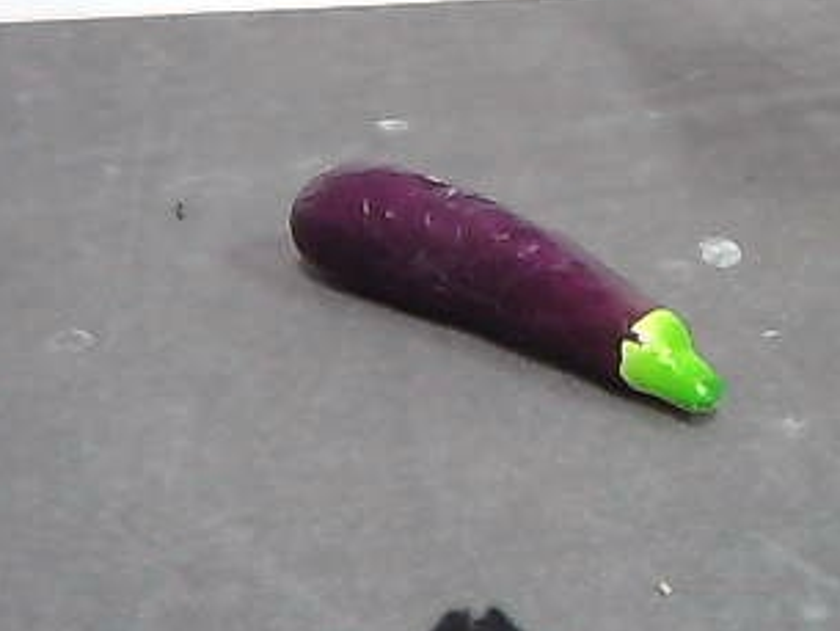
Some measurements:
the eggplant @ (494,274) distance from viewpoint = 0.386 metres
the eggplant @ (494,274) est. width = 0.039 metres
